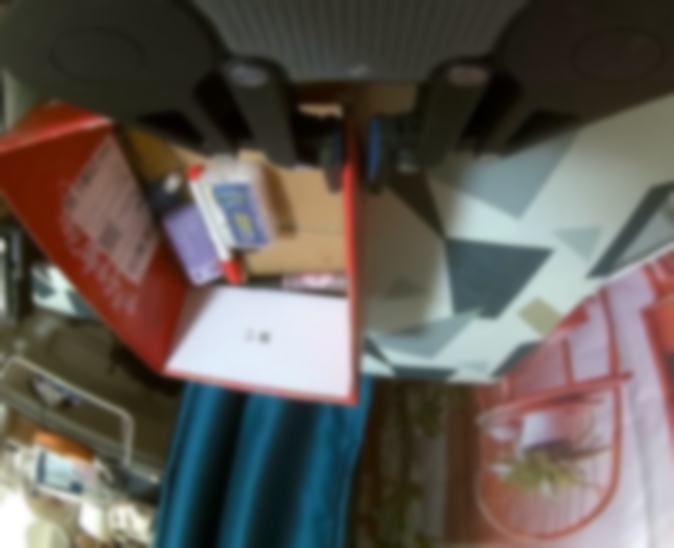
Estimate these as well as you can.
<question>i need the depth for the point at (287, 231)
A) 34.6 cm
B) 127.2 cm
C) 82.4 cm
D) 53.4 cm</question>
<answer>A) 34.6 cm</answer>
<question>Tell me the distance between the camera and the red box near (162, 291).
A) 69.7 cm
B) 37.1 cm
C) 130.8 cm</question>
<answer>B) 37.1 cm</answer>
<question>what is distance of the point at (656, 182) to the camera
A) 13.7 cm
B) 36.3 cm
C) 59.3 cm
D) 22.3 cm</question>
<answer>D) 22.3 cm</answer>
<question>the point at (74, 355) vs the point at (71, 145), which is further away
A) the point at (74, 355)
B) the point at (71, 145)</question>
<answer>A) the point at (74, 355)</answer>
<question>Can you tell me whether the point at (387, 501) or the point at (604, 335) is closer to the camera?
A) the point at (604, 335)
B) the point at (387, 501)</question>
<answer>A) the point at (604, 335)</answer>
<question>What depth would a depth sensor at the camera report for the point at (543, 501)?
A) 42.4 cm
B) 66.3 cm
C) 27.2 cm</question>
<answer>B) 66.3 cm</answer>
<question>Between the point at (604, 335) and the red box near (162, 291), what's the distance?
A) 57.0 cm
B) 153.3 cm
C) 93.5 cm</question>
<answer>C) 93.5 cm</answer>
